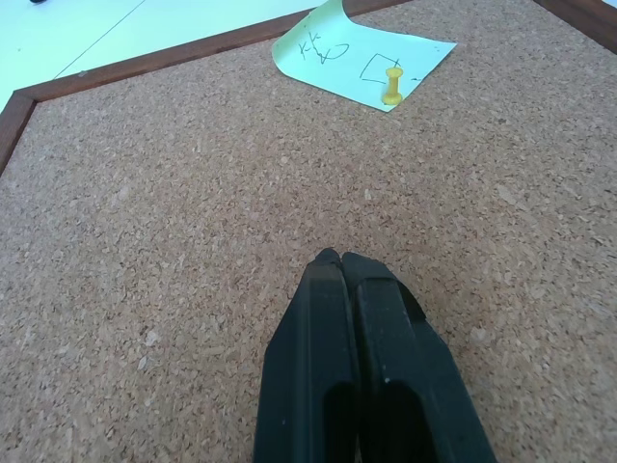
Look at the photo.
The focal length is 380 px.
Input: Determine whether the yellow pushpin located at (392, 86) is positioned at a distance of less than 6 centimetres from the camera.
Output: no
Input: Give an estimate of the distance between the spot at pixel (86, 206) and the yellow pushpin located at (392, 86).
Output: approx 12.9 centimetres
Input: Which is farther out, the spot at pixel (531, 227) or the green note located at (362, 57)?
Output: That would be the green note located at (362, 57).
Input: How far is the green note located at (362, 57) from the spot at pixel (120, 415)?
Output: Roughly 16.5 centimetres.
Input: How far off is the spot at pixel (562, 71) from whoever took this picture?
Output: I'd say 14.3 centimetres.
